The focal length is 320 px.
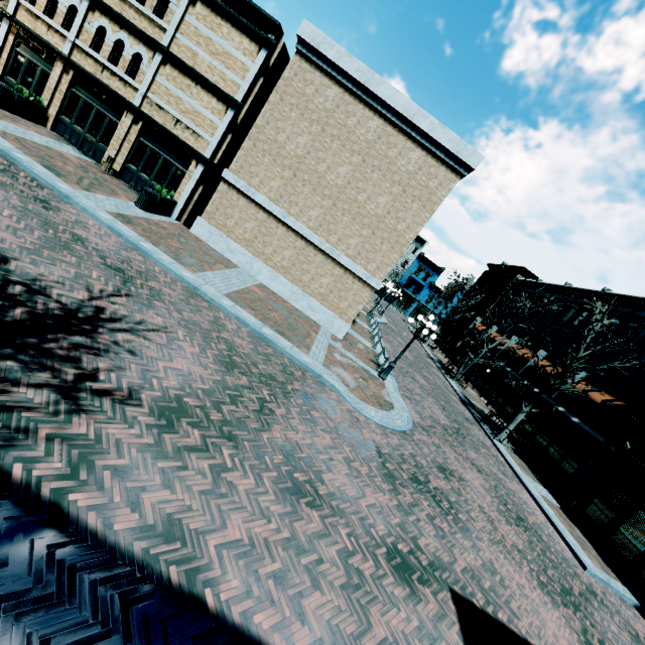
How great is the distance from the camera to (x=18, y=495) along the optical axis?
336 cm

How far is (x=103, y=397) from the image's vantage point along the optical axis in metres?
4.99

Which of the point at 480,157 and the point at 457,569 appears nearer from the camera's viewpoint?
the point at 457,569

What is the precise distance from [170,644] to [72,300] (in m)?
6.01

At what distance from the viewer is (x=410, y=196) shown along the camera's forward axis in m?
14.9

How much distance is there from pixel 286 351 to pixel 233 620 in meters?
7.52

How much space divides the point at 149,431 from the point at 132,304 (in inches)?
152

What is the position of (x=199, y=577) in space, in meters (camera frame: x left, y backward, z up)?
(1.43, -3.74, -2.96)

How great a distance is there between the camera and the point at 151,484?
4.32m

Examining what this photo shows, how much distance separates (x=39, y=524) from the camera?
3.27 m

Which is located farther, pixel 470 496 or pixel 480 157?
pixel 480 157

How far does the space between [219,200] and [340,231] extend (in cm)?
613

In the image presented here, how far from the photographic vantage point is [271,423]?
710 centimetres

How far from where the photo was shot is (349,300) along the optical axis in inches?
638

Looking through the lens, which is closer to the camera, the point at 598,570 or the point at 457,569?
the point at 457,569

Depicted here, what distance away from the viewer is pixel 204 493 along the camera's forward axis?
4684 mm

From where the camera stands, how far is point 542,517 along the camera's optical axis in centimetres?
1302

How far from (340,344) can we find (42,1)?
20.8 meters

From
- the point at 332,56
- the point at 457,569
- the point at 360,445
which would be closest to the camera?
the point at 457,569

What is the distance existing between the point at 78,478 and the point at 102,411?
3.73ft

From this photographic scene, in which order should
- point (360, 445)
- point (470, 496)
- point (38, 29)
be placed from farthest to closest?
point (38, 29) > point (470, 496) > point (360, 445)

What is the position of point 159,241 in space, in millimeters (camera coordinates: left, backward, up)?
(6139, -12164, 3060)

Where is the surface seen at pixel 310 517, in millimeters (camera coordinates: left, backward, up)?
(199, -5539, -3349)
